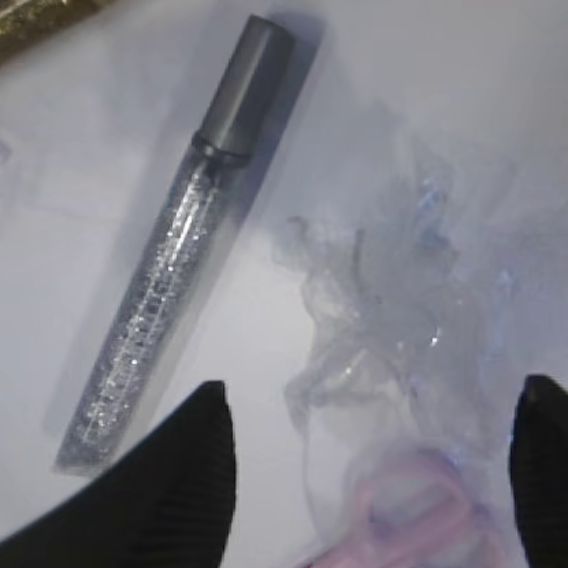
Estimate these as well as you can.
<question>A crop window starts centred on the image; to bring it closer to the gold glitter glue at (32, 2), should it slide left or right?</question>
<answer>left</answer>
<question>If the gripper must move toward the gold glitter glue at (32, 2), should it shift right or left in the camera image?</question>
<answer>left</answer>
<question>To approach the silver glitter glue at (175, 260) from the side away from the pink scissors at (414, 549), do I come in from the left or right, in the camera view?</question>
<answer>left</answer>
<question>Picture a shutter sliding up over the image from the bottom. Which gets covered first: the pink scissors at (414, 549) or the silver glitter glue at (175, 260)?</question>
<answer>the pink scissors</answer>
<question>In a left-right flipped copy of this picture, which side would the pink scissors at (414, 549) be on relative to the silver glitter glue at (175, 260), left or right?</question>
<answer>left</answer>
